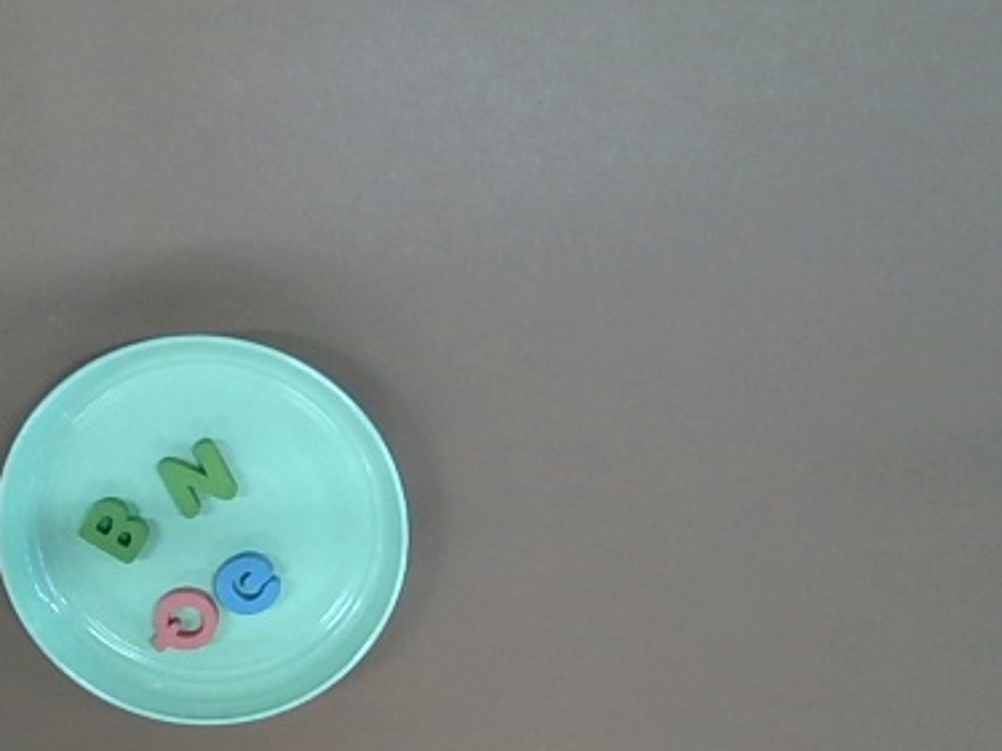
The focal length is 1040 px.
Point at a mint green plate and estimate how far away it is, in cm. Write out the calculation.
Pixel: (321, 503)
Endpoints: (201, 338), (201, 722)
Apparent size = 722 - 338 = 384 px
Physical size ≈ 19.5 cm
Depth = focal length × physical size / apparent size = 1040 × 19.5 / 384 = 52.8 cm
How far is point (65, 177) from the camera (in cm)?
46.9
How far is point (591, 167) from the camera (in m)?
0.475
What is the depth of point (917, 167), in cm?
47.8
